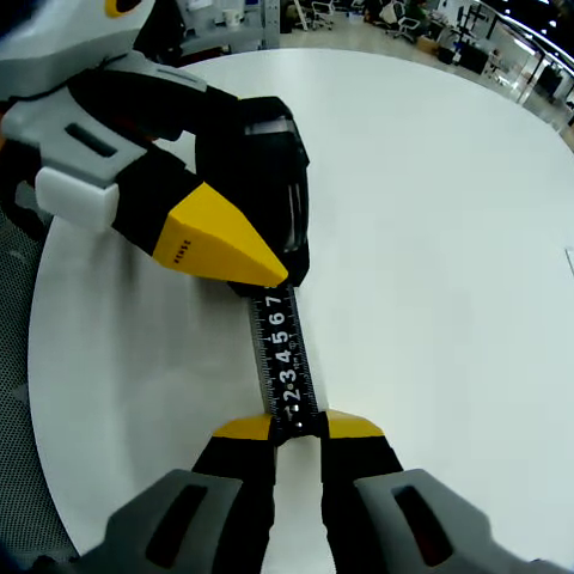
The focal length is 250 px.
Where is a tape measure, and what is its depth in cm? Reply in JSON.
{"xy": [278, 340], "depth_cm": 11.3}
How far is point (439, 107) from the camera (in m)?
0.233
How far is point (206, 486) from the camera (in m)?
0.052
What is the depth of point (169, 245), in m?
0.076
